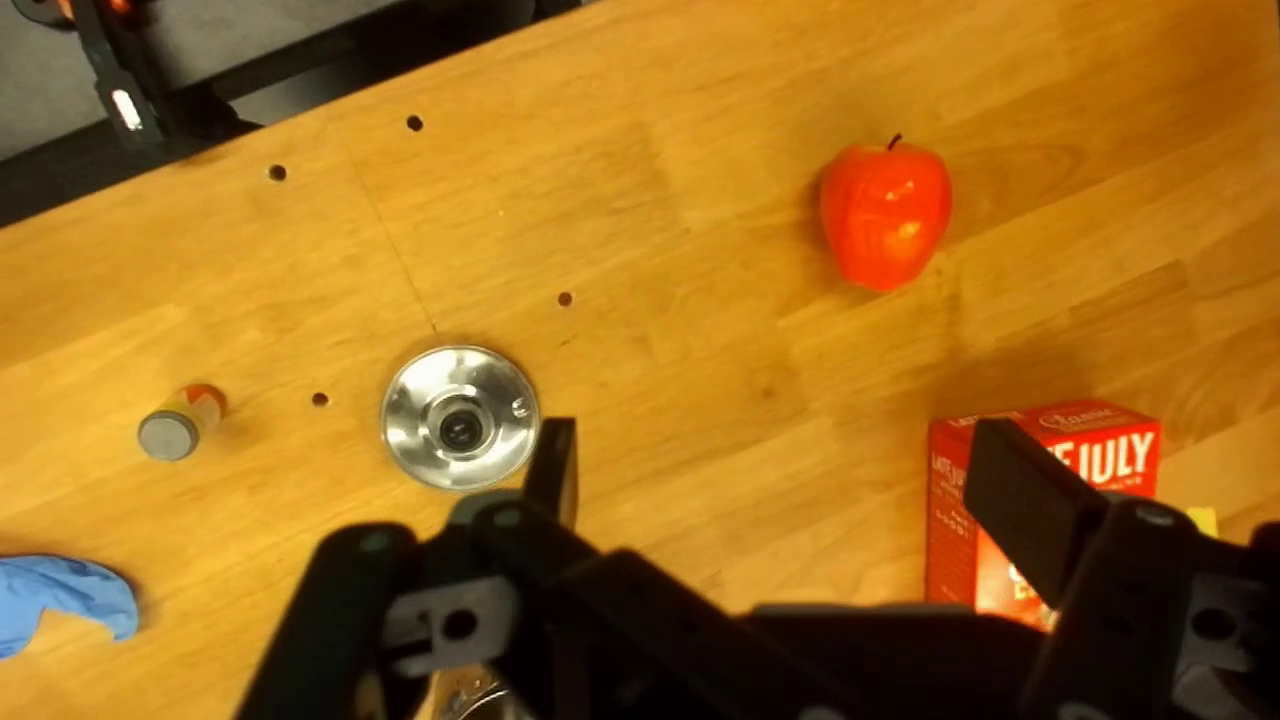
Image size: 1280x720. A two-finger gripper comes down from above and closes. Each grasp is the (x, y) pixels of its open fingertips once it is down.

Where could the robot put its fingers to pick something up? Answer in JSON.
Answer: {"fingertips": [[155, 385], [224, 450]]}

